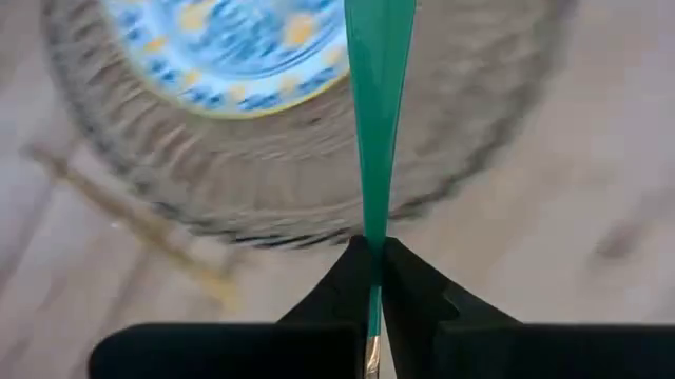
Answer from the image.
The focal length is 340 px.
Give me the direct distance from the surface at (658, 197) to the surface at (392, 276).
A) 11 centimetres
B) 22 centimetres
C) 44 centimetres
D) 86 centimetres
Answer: B
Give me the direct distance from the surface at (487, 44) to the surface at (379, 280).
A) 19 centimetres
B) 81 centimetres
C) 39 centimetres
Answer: A
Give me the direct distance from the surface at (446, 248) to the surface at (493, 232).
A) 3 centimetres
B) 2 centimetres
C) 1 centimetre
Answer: A
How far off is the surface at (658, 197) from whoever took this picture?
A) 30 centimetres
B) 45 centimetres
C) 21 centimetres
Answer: C
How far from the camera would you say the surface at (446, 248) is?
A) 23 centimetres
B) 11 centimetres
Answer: A
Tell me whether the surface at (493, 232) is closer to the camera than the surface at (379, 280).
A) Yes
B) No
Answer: B
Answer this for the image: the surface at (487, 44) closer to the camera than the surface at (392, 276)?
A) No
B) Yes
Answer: A
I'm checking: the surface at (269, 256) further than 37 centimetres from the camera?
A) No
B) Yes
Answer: A
